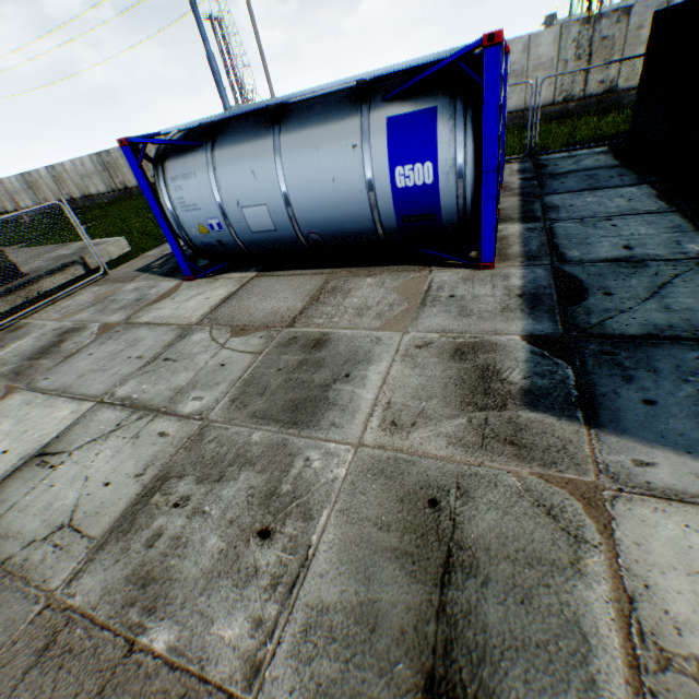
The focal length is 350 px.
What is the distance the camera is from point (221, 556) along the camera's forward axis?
276 cm

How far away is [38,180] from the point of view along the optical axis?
105ft

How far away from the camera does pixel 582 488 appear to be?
2.63m

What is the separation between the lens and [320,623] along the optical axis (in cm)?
227

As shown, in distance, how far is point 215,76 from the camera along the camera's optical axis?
500 inches

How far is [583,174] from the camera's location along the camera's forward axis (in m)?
9.11

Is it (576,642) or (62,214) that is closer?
(576,642)

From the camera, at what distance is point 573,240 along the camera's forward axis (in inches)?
239

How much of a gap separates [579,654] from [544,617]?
0.21 m

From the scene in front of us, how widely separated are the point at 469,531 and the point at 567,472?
94 cm

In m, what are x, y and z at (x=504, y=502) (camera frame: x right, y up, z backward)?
(1.18, -1.17, -2.66)

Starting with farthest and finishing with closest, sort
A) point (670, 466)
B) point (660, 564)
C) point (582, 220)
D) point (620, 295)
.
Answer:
point (582, 220), point (620, 295), point (670, 466), point (660, 564)

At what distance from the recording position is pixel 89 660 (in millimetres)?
2363

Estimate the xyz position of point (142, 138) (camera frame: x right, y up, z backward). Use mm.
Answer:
(-4192, 4280, -7078)

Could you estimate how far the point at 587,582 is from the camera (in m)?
2.16

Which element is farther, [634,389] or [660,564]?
[634,389]

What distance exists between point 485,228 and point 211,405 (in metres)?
4.76

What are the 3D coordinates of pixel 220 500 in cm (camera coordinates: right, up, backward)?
(-118, -138, -319)

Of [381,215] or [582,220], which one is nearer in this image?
[381,215]

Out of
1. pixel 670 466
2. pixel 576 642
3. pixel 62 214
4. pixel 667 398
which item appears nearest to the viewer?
pixel 576 642

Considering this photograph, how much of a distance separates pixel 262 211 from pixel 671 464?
265 inches

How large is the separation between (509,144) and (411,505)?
14232mm

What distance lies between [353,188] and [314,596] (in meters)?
5.57
